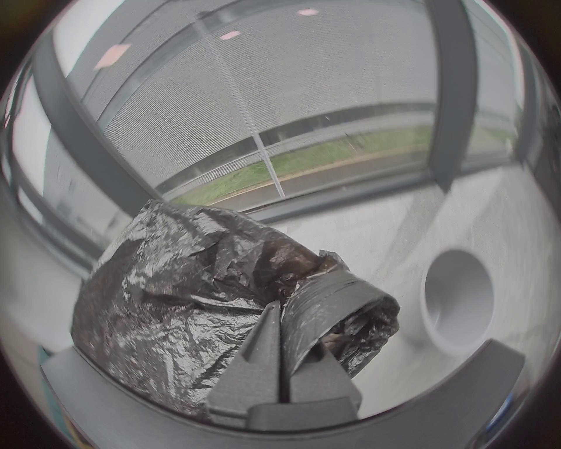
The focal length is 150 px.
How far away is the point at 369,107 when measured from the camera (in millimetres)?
410

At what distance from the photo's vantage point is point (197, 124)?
425 millimetres

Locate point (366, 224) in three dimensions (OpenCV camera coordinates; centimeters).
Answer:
(35.1, -0.4, 57.5)

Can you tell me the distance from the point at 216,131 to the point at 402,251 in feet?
2.618

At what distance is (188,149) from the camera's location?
0.487 m

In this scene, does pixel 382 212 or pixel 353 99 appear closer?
pixel 353 99

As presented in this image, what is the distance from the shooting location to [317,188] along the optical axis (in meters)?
0.678

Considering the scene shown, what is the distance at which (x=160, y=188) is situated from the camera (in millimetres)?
583

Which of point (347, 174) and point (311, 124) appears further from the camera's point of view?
point (347, 174)

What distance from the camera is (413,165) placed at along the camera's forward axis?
580 mm

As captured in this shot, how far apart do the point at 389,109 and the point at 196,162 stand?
0.774 meters

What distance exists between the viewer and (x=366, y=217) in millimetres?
593

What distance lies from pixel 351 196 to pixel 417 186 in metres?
0.358

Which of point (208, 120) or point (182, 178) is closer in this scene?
point (208, 120)

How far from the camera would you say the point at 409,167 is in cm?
59.2

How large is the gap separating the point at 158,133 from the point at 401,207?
102.3cm

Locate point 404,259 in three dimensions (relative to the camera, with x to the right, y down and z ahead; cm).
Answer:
(44.5, 12.3, 44.8)

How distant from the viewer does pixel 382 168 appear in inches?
23.75

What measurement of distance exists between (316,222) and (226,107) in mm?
559

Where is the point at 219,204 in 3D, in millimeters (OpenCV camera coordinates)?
(-298, -101, 702)

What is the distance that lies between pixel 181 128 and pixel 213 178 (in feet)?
0.768
